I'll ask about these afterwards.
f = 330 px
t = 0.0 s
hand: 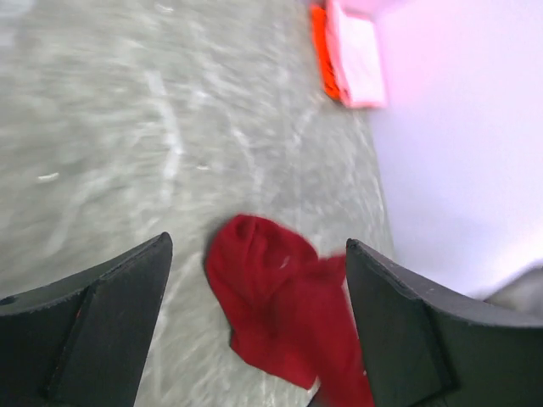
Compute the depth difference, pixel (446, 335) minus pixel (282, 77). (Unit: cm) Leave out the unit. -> -52.5
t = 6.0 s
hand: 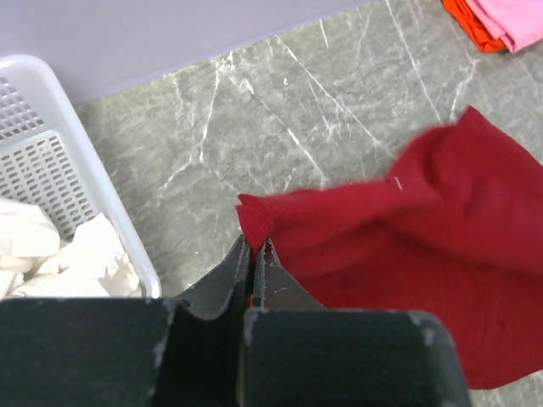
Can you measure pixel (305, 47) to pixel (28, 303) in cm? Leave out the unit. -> 60.8
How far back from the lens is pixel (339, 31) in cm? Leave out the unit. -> 58.6
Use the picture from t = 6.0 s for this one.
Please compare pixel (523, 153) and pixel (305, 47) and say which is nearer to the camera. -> pixel (523, 153)
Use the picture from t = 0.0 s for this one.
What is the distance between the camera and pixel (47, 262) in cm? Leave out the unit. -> 28.4
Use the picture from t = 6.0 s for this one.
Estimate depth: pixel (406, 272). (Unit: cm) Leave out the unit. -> 38.8
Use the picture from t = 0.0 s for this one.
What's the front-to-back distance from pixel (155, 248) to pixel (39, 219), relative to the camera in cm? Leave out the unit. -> 15.4
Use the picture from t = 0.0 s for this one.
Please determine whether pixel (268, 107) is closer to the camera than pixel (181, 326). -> no
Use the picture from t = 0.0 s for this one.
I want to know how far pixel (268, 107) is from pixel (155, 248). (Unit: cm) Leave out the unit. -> 45.8
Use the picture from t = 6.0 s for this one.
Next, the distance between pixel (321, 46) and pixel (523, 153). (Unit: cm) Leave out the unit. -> 35.0
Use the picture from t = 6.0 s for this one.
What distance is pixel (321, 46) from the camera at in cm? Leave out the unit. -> 57.2
